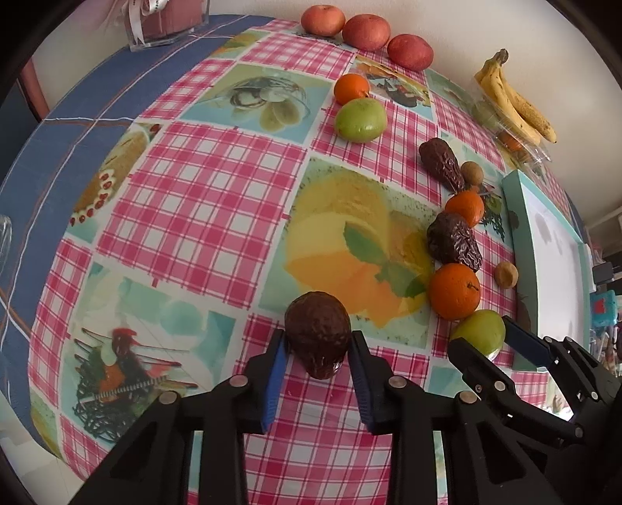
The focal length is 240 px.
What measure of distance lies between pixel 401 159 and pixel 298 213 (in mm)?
114

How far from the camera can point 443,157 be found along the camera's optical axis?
0.166 meters

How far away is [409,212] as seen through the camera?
0.170 m

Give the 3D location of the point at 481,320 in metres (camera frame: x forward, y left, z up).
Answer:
(0.127, -0.108, -0.031)

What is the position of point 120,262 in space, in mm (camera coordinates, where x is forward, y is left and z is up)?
(114, 123, 7)

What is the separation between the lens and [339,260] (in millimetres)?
147

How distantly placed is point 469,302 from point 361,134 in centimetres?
14.1

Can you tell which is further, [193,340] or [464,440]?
[193,340]

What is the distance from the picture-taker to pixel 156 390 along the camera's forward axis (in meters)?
0.100

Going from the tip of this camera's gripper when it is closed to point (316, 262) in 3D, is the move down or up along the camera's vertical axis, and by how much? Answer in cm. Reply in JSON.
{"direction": "up", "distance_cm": 4.2}

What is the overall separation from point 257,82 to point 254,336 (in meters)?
0.229

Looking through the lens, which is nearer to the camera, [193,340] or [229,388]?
[229,388]

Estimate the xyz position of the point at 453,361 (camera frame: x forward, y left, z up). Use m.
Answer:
(0.121, -0.084, -0.053)

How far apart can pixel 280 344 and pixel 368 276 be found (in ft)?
0.237

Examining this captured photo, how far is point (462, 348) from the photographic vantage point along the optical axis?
0.115m

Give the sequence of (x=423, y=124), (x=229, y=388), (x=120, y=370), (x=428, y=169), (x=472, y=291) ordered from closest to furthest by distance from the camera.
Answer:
(x=229, y=388) → (x=120, y=370) → (x=472, y=291) → (x=428, y=169) → (x=423, y=124)

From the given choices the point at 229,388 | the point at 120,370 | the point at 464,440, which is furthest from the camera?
the point at 120,370

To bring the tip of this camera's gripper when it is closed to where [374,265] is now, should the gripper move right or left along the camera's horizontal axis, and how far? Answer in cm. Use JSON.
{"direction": "right", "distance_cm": 3.9}

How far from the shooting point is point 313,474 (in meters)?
0.104

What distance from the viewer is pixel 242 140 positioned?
0.502 feet

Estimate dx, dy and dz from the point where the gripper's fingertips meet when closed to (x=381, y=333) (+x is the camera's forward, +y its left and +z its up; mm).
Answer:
(10, -41, -2)

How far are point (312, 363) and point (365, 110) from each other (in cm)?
17.4

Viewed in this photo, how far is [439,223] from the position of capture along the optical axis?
14.5 cm

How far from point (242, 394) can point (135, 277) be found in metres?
0.102

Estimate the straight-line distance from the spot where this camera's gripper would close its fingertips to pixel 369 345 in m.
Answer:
0.035

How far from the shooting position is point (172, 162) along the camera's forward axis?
13.7cm

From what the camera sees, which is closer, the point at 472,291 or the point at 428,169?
the point at 472,291
